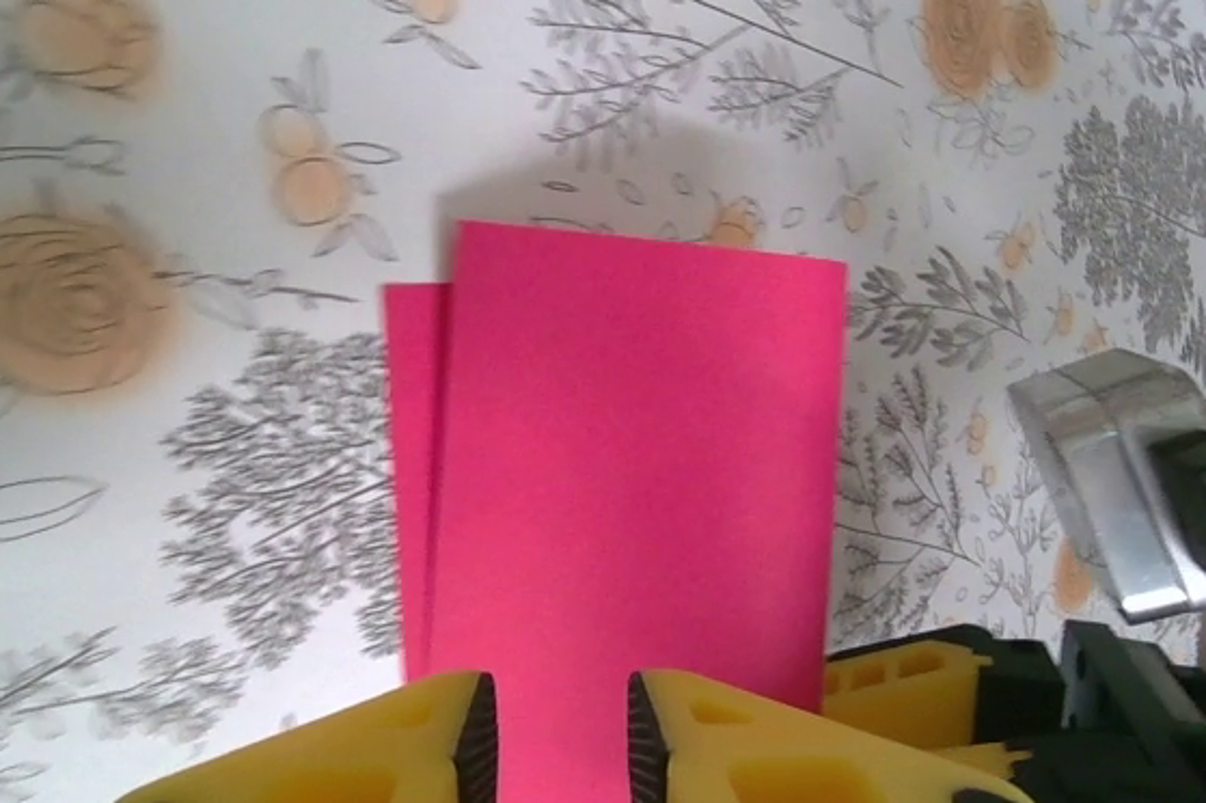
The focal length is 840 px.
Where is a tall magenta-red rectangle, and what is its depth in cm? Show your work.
Pixel: (641, 391)
Endpoints: (435, 565), (827, 590)
Apparent span = √((827 - 435)² + (590 - 565)²) = 393 px
Physical span ≈ 7.9 cm
Distance from the camera = focal length · physical span / apparent span = 840 · 7.9 / 393 = 16.9 cm
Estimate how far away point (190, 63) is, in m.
0.130
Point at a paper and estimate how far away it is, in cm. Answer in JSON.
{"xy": [417, 309], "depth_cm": 15.7}
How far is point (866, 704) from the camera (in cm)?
18.3
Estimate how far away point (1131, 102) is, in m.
0.322
